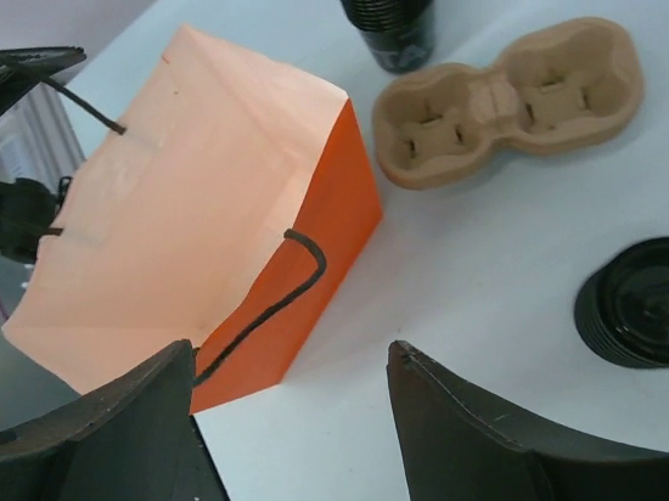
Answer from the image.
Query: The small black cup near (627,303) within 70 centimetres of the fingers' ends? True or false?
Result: true
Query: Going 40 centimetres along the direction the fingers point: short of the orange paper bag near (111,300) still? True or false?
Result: false
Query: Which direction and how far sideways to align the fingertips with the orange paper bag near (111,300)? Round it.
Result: 16 centimetres left to line up with the orange paper bag near (111,300).
